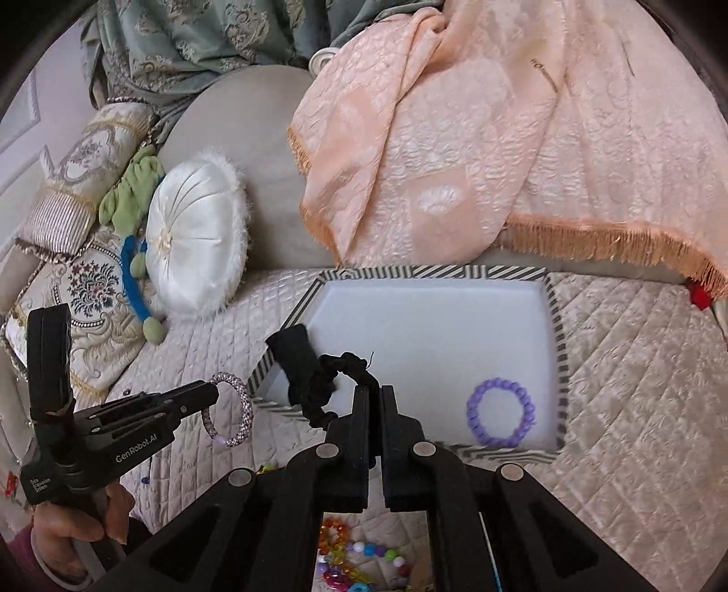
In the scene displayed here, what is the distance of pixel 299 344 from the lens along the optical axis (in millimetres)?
326

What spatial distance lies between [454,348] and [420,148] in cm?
26.2

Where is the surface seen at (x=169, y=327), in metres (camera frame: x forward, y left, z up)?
(0.596, 0.508, -0.010)

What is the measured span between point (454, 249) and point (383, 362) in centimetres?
18.4

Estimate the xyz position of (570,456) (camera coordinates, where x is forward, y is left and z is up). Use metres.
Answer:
(0.175, -0.177, -0.115)

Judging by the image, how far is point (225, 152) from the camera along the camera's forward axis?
47.0cm

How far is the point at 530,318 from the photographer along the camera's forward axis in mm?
288

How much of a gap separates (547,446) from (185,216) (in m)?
0.66

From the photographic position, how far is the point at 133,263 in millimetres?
553

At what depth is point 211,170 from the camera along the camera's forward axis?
1.479ft

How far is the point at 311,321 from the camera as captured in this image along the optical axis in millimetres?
406

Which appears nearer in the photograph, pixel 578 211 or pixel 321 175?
pixel 578 211

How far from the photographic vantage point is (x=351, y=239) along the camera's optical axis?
0.41 metres

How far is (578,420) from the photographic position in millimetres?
193

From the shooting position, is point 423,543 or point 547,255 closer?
point 423,543

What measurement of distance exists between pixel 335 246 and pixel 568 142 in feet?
1.29

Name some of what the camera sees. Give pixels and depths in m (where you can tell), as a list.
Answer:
- scrunchie (334, 382)
- purple bracelet (500, 412)
- tray (557, 364): 0.224 m

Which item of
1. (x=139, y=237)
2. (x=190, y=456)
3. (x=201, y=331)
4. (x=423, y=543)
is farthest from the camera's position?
(x=139, y=237)
